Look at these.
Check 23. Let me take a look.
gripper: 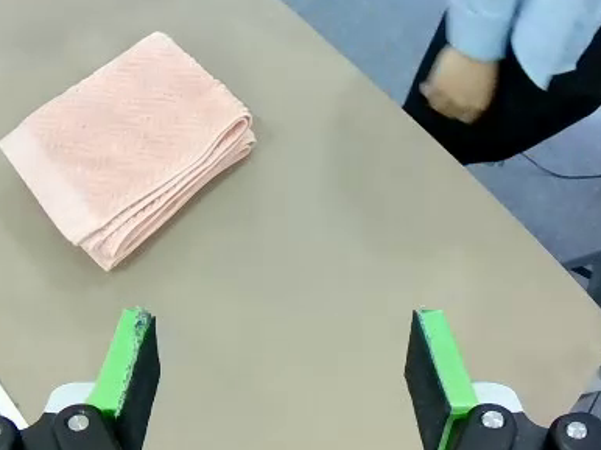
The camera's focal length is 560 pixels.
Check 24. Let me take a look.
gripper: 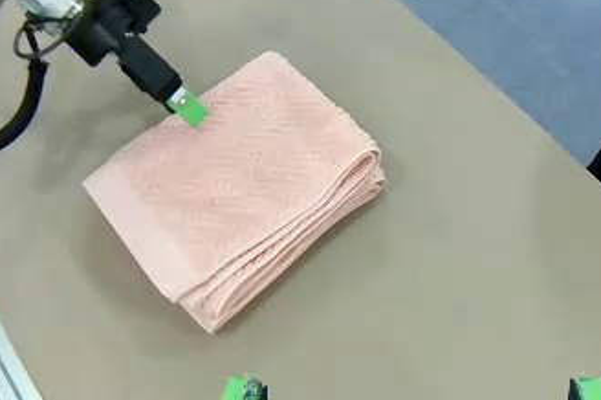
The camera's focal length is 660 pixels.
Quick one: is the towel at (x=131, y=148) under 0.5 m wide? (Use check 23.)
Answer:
Yes
